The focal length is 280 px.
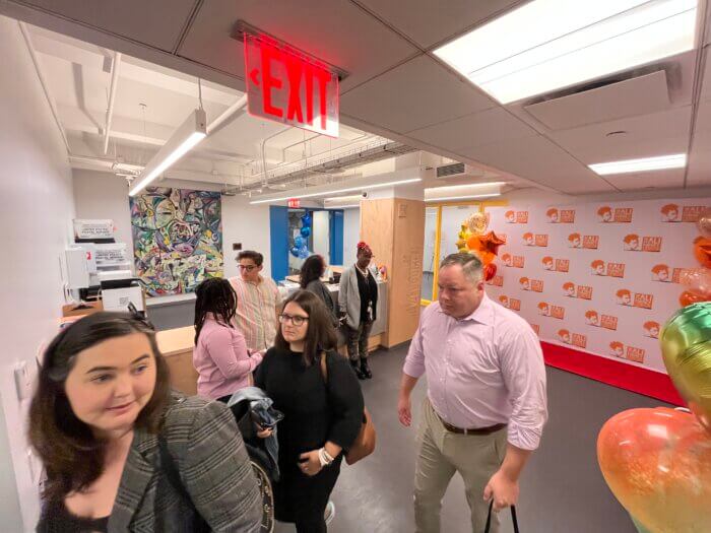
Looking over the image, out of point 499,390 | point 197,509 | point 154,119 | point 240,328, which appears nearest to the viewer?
point 197,509

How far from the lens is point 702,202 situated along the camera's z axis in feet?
10.4

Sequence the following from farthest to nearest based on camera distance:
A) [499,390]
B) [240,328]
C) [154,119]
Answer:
[154,119]
[240,328]
[499,390]

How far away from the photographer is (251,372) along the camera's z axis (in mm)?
1876

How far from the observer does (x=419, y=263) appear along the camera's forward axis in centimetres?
481

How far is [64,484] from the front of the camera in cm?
63

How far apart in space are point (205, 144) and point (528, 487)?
6.36 m

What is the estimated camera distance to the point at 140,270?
6.79 meters

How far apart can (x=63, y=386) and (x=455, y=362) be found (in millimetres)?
1390

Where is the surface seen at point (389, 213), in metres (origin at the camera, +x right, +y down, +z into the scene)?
(0.51, -0.80, 4.24)

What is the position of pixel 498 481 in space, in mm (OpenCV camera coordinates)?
(607, 916, 1195)

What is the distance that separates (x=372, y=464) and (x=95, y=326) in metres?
2.37

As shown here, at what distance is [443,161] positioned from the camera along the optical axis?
4637 mm

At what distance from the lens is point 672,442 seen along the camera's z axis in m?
0.85

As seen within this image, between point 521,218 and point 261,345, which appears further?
point 521,218

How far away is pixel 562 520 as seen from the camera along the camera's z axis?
6.22 feet

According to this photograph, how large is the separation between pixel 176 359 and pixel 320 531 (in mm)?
1732

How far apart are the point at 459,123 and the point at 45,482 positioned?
2.09 m

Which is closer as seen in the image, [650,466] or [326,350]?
[650,466]

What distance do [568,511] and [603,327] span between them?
9.47ft

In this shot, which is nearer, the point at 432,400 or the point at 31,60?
the point at 432,400

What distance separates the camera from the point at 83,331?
590 mm

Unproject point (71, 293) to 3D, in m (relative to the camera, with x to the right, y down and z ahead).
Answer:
(-3.52, 0.34, 3.48)
